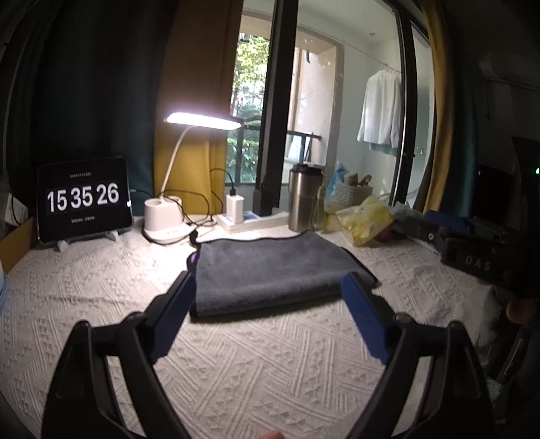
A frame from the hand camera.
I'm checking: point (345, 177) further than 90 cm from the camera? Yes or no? no
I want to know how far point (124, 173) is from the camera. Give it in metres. 0.405 m, roughly.
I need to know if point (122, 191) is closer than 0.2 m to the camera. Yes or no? no
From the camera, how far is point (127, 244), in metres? The camera is 0.360 m from point (127, 244).
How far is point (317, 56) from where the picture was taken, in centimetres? 213.4 cm.
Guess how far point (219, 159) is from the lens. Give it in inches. The depth is 19.7 in.
